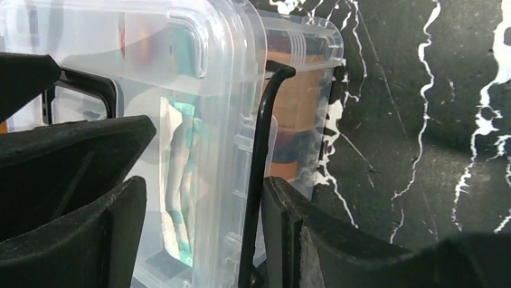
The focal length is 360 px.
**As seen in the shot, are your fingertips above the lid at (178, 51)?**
No.

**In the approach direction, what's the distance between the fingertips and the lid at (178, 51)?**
Still 4.0 cm.

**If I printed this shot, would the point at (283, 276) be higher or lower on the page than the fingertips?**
In the shot, the point at (283, 276) appears lower than the fingertips.

